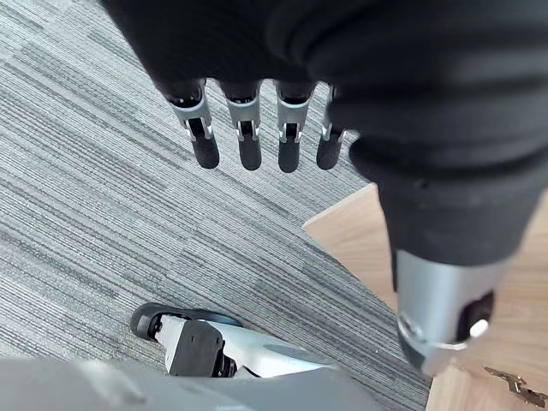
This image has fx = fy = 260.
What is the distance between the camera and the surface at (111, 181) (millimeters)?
About 480 millimetres.
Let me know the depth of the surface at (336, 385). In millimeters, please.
About 136 millimetres.
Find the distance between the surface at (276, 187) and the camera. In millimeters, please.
About 574 millimetres.
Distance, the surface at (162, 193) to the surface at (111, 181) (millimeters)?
About 88 millimetres.
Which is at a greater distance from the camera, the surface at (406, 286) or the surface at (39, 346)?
The surface at (39, 346).
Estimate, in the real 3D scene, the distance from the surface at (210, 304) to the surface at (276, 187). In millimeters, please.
About 272 millimetres.
